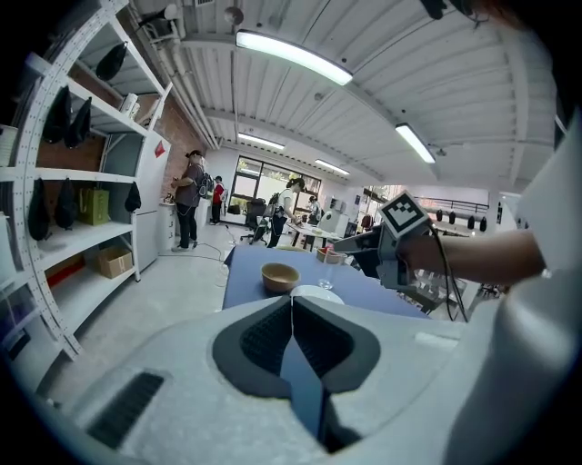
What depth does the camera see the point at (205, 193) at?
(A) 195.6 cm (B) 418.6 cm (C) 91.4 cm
(A)

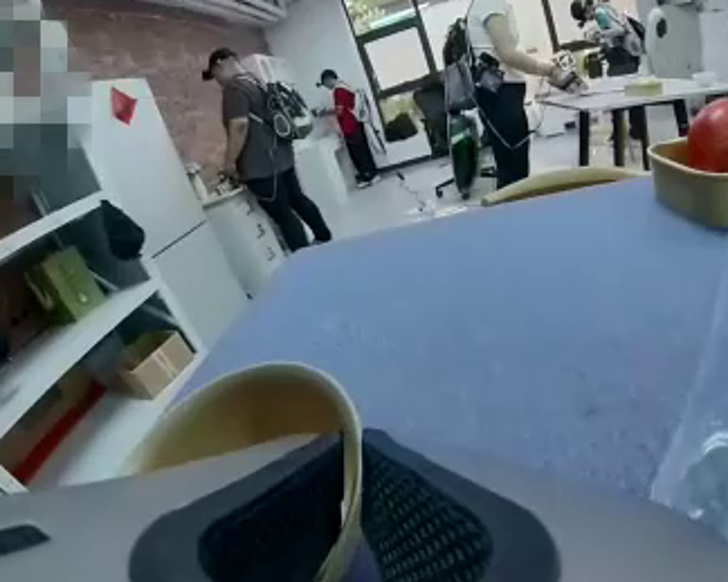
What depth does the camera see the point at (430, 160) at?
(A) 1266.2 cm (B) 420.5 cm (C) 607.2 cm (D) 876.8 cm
(B)

